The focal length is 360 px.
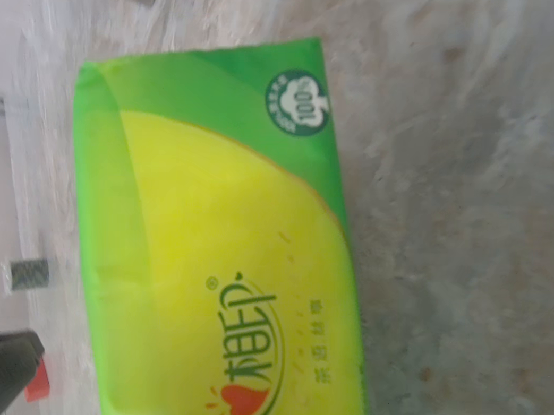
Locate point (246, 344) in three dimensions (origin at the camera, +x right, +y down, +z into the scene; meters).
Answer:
(-0.006, 0.024, 0.064)

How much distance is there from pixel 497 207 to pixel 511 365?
43 millimetres

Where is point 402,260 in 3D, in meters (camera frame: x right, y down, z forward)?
(0.043, 0.018, 0.128)

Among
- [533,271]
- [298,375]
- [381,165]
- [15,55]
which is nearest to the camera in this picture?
[298,375]

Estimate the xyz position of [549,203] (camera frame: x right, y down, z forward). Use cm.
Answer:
(7.1, 0.0, 10.2)

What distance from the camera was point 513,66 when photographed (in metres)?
0.110

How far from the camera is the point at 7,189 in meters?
0.681

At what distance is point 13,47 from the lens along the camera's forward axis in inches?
23.26

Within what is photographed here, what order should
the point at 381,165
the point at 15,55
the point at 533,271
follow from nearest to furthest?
1. the point at 533,271
2. the point at 381,165
3. the point at 15,55

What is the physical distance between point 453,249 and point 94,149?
10.6cm

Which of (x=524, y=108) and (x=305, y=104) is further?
(x=524, y=108)

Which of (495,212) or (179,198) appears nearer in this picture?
(179,198)

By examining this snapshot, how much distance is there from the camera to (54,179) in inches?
17.64

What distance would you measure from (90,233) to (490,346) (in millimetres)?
114

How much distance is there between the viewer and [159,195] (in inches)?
2.76

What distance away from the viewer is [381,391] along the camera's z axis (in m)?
0.131

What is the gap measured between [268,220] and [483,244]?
0.075 metres

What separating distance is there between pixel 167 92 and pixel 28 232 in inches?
25.25

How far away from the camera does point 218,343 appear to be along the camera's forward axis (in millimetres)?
64

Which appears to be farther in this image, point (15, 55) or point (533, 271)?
point (15, 55)

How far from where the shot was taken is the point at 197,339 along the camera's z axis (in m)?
0.064

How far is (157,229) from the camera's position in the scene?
0.069 meters

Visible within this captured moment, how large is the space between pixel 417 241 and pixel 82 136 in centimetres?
10.5
